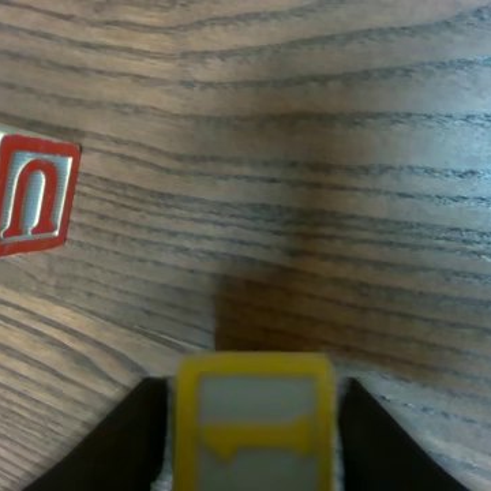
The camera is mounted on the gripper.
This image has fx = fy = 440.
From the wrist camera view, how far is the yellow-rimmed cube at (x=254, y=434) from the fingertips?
0.018 m

